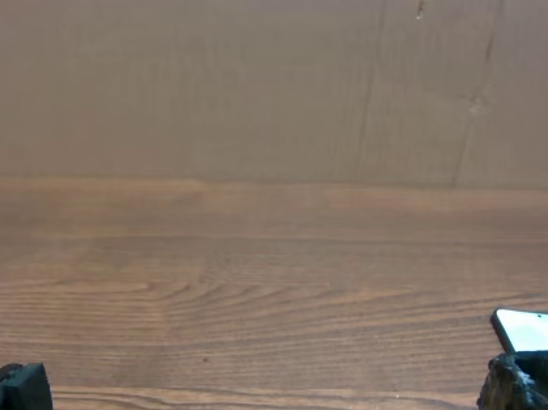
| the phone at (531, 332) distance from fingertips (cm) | 34.6 |
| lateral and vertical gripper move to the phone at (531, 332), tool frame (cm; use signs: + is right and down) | (23.4, 15.0) |
